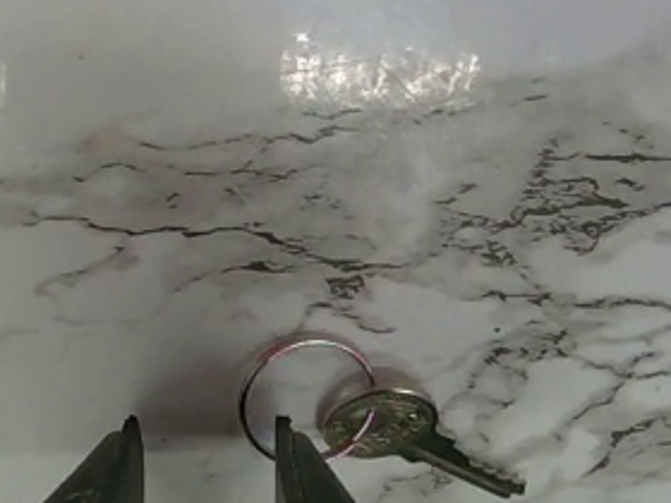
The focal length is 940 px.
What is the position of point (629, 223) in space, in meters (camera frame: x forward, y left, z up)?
(0.149, -0.044, 0.004)

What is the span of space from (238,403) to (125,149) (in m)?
0.048

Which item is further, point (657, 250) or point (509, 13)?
point (657, 250)

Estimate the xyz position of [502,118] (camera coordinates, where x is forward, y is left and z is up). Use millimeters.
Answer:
(136, -23, 18)

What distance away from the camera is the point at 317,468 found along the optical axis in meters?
0.124

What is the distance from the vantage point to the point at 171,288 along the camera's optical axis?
0.456ft

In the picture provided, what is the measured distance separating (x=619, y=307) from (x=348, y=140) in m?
0.056

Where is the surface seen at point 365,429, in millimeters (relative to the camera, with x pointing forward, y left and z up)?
(159, -5, -30)

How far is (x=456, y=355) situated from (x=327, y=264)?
0.096 ft

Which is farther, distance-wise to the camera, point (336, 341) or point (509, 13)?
point (336, 341)

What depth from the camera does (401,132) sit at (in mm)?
134

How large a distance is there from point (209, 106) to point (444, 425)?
0.231 ft

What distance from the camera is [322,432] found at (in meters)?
0.158

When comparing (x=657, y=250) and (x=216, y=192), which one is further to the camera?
(x=657, y=250)

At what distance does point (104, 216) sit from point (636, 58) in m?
0.077

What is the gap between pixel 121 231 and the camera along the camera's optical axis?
0.133 meters

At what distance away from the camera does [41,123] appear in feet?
0.403

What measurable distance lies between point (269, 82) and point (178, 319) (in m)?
0.039

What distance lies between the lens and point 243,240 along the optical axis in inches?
5.40

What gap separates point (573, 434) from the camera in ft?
0.556

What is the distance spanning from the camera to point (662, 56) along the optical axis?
0.136 m
